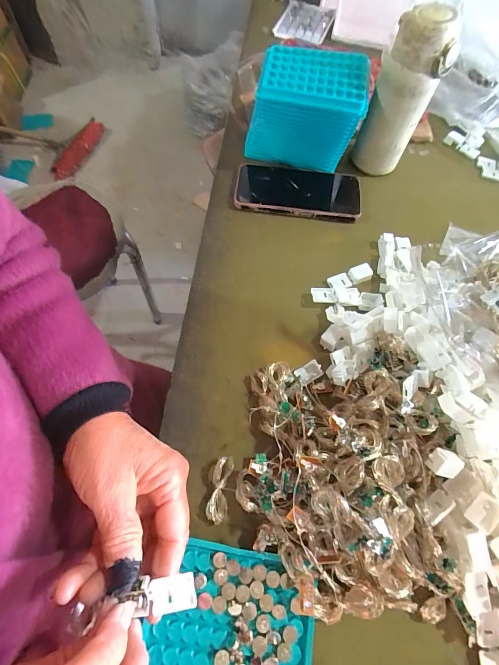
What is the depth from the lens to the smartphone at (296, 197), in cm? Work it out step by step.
Opposite edges: (235, 186), (360, 201)
True size across the view ≈ 17.1 cm
Size in the image = √((360 - 235)² + (201 - 186)²) = 126 px
Focal length ≈ 340 px
Depth = focal length · true size / size in the image = 340 · 17.1 / 126 = 46.1 cm
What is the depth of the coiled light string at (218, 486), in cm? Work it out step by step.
Opposite edges: (224, 456), (213, 525)
True size across the view ≈ 6.2 cm
Size in the image = √((224 - 213)² + (525 - 456)²) = 70 px
Depth = focal length · true size / size in the image = 340 · 6.2 / 70 = 30.1 cm
